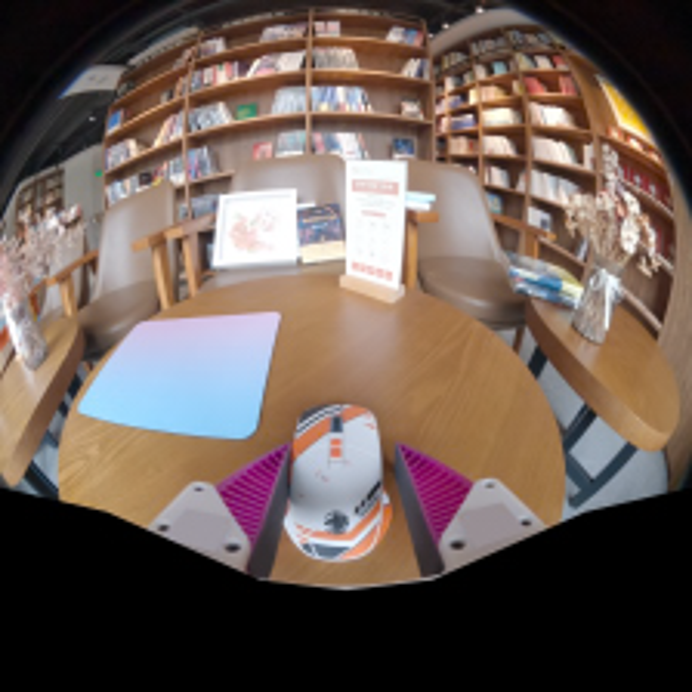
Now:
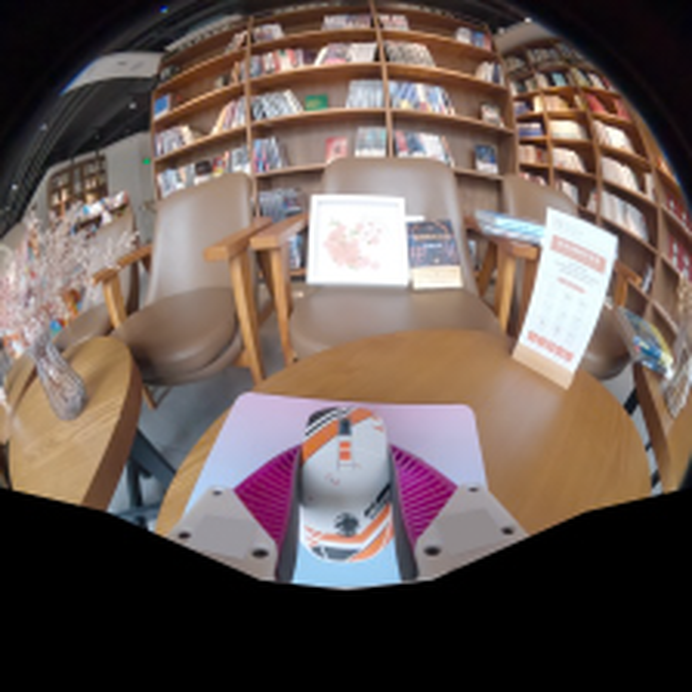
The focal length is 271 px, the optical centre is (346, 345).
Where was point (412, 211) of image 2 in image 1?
[305, 199]
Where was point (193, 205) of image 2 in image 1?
[131, 212]
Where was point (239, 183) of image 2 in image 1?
[166, 189]
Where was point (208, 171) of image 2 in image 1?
[149, 181]
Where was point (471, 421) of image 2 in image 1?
[277, 321]
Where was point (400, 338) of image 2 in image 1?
[251, 283]
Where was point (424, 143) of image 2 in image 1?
[341, 141]
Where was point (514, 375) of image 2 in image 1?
[335, 296]
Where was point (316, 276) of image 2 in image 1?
[221, 260]
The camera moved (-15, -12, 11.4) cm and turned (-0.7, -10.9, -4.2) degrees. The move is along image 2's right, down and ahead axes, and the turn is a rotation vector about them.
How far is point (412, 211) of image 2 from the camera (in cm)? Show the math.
Match in image 1: (305, 199)
Lens distortion: too large to triangulate
Estimated depth ≈ 76.5 cm
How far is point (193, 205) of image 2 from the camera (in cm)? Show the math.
Match in image 1: (131, 212)
Lens distortion: too large to triangulate
Estimated depth ≈ 78.1 cm
